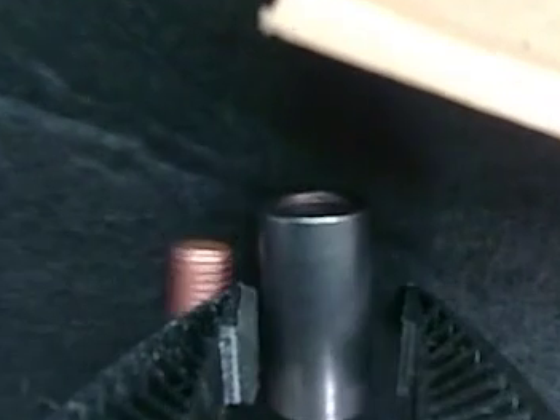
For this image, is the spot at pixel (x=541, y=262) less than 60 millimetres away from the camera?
No.

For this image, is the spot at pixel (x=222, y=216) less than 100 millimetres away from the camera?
No.

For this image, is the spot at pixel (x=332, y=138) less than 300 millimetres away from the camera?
Yes.

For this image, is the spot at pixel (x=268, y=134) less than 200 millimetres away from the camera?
Yes.

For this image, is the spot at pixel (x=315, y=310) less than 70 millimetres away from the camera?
No.

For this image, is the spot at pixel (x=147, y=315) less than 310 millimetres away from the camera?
Yes.

